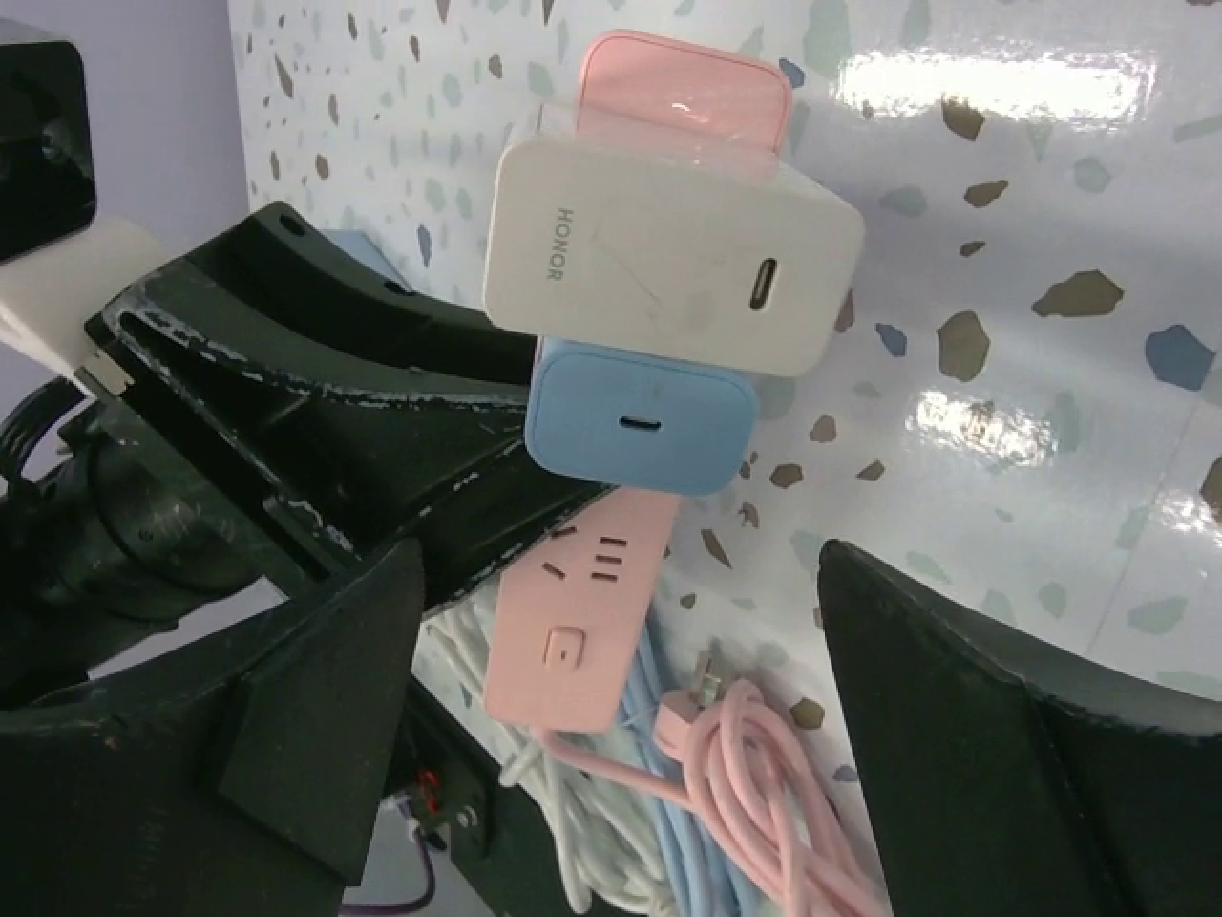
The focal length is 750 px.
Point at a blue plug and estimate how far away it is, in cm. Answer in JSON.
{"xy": [640, 409], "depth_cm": 13.7}
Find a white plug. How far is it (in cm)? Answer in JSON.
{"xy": [659, 237], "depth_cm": 11.3}
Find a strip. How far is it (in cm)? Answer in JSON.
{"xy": [583, 602], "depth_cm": 21.3}
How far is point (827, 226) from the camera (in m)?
0.113
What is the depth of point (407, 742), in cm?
51.4
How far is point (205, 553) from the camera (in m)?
0.193
